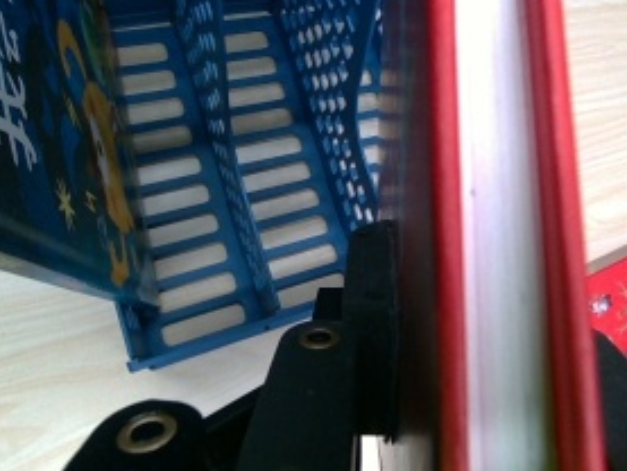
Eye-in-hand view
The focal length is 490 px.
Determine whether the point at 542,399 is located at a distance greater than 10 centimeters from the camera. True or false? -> False.
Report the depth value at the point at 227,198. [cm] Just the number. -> 38.4
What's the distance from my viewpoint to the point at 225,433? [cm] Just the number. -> 6.9
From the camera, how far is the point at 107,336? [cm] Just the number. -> 35.9
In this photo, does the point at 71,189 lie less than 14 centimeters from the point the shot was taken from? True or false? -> False.
